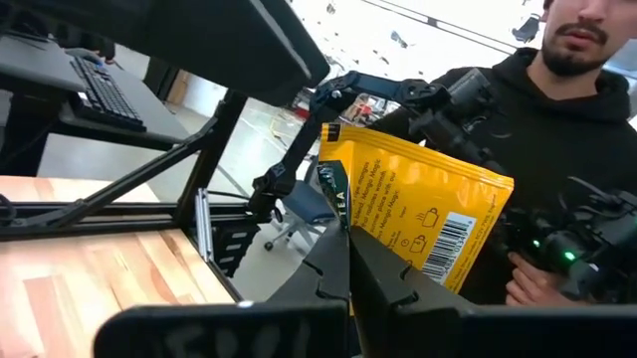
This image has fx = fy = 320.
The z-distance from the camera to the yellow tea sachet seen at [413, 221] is 0.1m.
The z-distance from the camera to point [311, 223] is 2.4m.
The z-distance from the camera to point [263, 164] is 3.7m.
